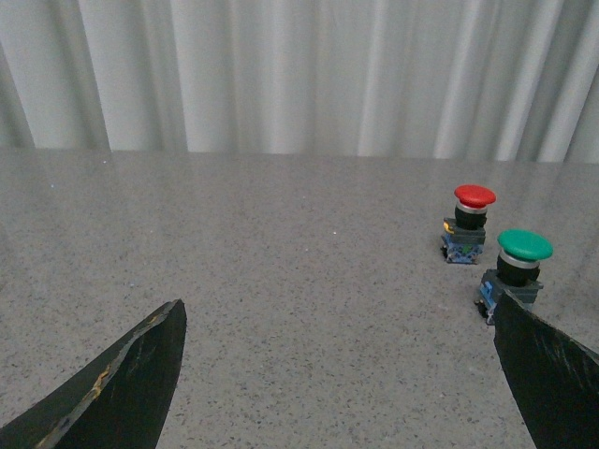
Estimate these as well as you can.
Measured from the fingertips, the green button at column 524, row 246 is twenty-three centimetres away.
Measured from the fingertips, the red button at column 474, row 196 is thirty centimetres away.
